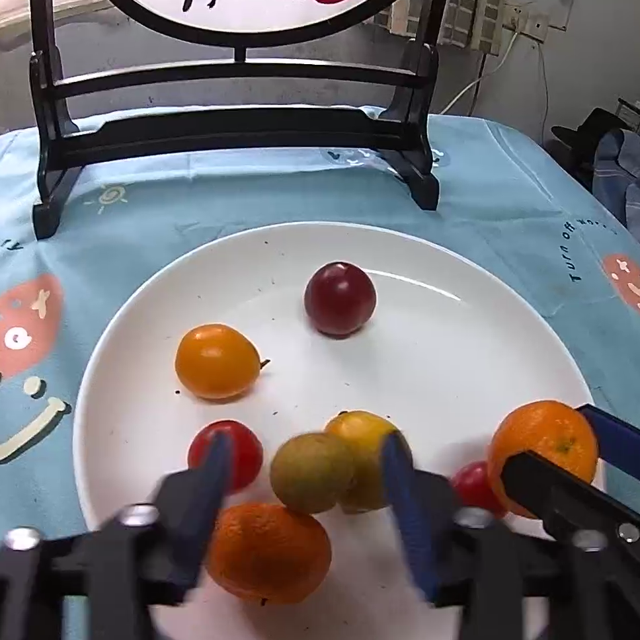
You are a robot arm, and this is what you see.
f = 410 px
Prompt: Is the yellow tomato @ (217, 365) too wide for a parallel gripper with a 20 mm stroke? True or false?
Response: true

Prompt: Which way, right or left, should the white oval plate @ (453, 350) be shifted to be centred horizontally in the image?
Response: left

Prompt: Which way in the image, up or down, should the robot move the small tan round fruit @ (313, 469) to put it at the yellow tomato @ (217, 365)?
Response: up

Prompt: To bring the black stand @ (397, 132) to the yellow tomato @ (217, 365), should the robot move it toward the left or the right side of the image?
Response: left

Prompt: To put the red tomato @ (246, 454) at the white oval plate @ (453, 350), which way in the frame must it move? Answer with up or down.
Response: up

